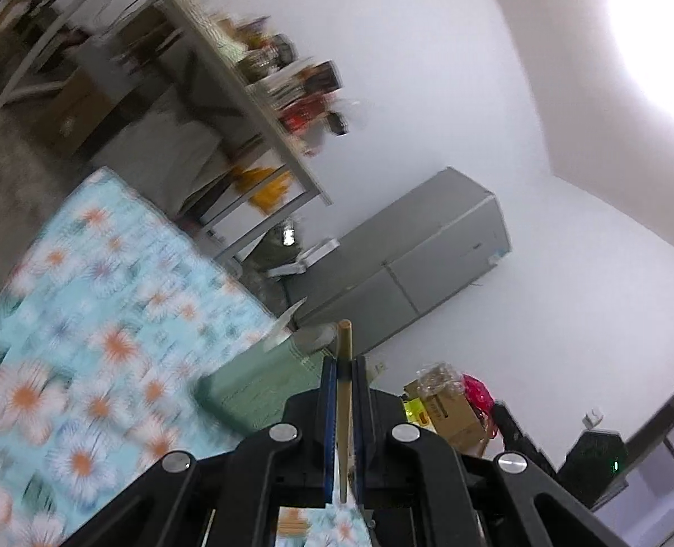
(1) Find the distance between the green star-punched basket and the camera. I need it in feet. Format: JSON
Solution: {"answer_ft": 1.2}
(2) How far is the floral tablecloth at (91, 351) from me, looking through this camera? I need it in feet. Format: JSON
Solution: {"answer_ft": 0.8}
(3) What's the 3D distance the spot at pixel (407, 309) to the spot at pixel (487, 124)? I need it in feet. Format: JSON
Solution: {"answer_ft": 5.5}
